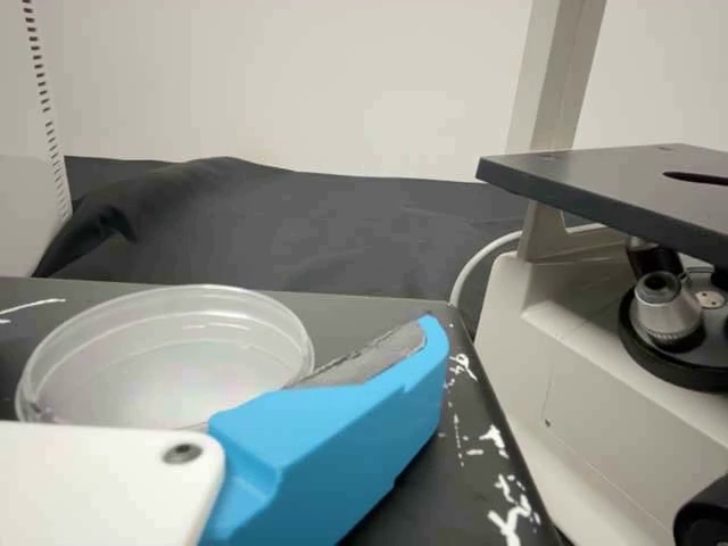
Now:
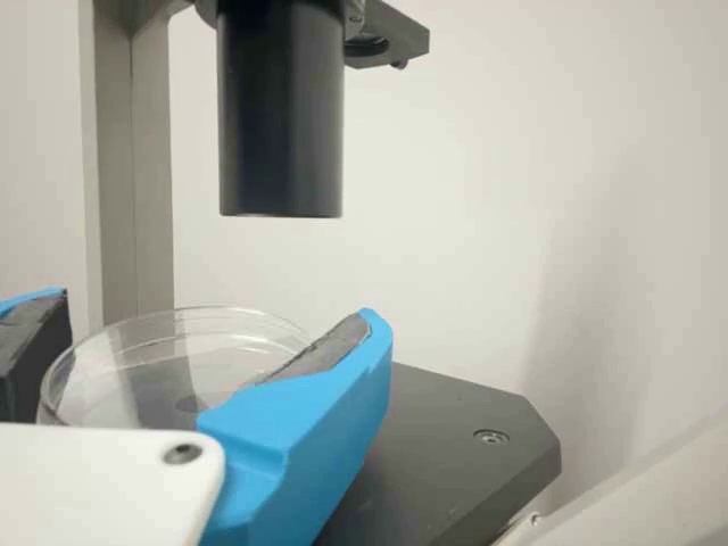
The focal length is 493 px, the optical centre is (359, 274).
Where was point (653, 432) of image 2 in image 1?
out of view
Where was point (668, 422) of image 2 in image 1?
out of view
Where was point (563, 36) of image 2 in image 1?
out of view
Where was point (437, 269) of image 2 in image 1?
out of view
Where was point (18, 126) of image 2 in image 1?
out of view
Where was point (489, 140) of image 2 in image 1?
out of view
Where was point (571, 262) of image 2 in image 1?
out of view
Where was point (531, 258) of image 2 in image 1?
out of view
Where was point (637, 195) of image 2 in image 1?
out of view
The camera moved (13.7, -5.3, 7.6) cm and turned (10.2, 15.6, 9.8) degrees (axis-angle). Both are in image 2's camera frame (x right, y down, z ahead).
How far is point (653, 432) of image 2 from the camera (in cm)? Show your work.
Same point in image 1: out of view, so can't triangulate
Depth by eye ≈ 43.0 cm
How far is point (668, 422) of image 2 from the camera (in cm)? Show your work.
Same point in image 1: out of view, so can't triangulate
Depth by eye ≈ 42.3 cm
